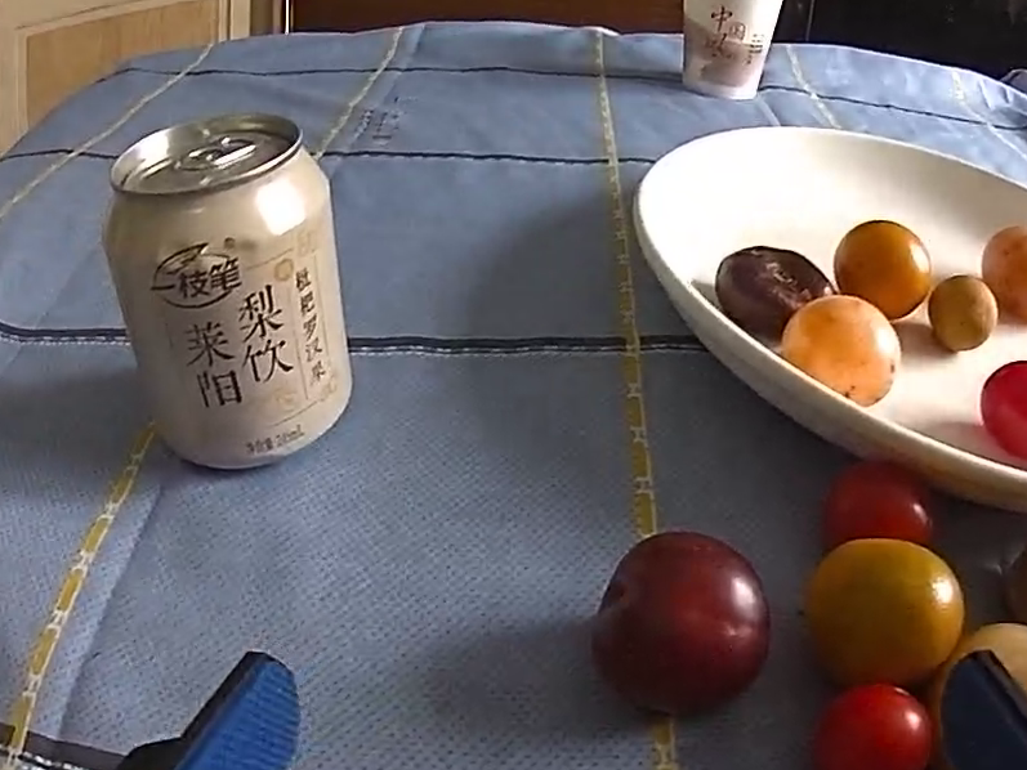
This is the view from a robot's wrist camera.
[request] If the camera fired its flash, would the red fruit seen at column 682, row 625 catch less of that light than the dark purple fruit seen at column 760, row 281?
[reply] no
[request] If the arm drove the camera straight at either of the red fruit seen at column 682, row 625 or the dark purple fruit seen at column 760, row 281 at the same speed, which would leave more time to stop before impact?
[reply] the dark purple fruit
